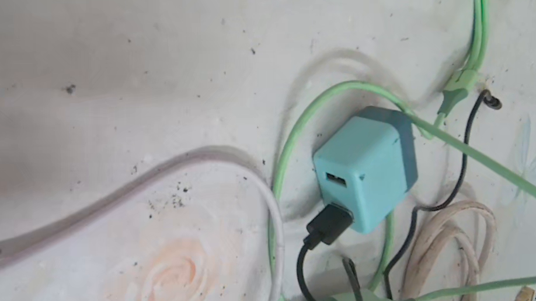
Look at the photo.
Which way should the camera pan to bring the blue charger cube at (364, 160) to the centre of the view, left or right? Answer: right
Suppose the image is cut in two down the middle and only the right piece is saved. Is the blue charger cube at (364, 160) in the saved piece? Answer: yes
